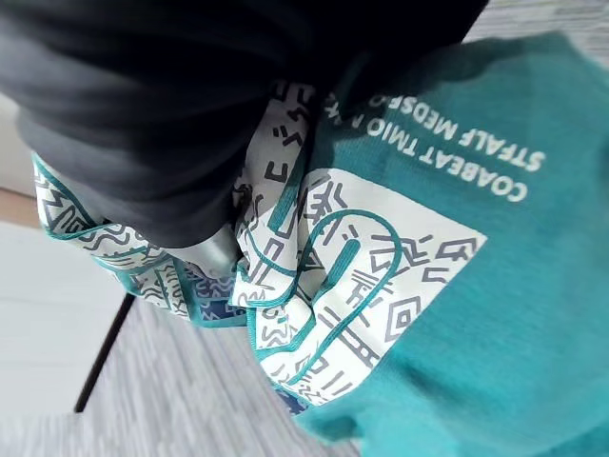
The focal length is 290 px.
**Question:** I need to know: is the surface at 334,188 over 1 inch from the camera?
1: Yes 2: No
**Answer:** 1: Yes

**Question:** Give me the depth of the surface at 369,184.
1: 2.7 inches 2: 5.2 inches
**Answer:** 1: 2.7 inches

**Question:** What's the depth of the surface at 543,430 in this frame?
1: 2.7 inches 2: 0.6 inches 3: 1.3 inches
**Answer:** 1: 2.7 inches

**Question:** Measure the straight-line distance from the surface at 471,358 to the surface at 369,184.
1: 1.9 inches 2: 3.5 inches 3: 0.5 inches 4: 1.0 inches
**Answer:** 1: 1.9 inches

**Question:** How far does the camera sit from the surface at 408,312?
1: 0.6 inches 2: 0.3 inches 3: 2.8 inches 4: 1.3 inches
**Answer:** 3: 2.8 inches

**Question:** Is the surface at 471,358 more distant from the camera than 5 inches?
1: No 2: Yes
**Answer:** 1: No

